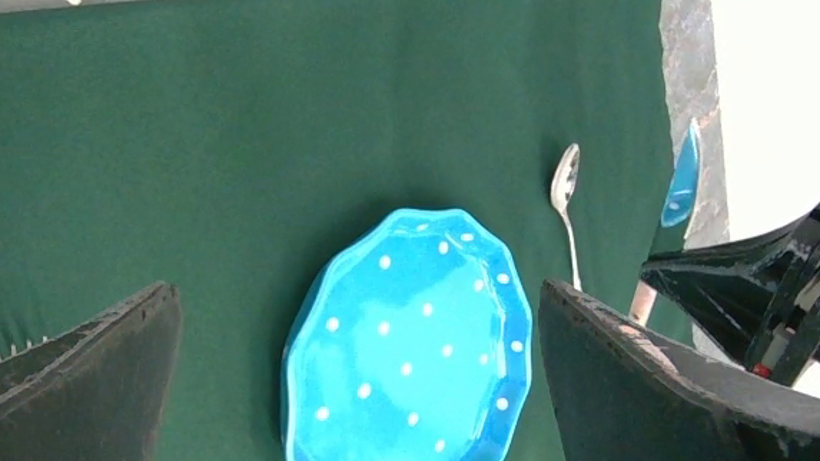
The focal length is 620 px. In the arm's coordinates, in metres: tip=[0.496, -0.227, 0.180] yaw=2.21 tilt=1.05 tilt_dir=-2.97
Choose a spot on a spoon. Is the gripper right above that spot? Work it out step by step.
Spoon: at (563, 185)
Going straight down, the gripper lands at: (142, 260)
Offset right in the picture ≈ 0.312 m
Offset up in the picture ≈ 0.043 m
Picture right, in the arm's axes = (cos(yaw), sin(yaw)) = (cos(2.21), sin(2.21)) = (-0.597, 0.803)
Picture up, in the arm's axes = (-sin(yaw), cos(yaw)) = (-0.803, -0.597)
Move = offset right · picture right + offset up · picture up = 0.312 · (-0.597, 0.803) + 0.043 · (-0.803, -0.597) = (-0.221, 0.225) m
New position = tip + move = (0.496, -0.227) + (-0.221, 0.225) = (0.275, -0.002) m
Length of the move = √((-0.221)² + 0.225²) = 0.315 m
Lined up (within 0.02 m)? 0.315 ≥ 0.02, so no
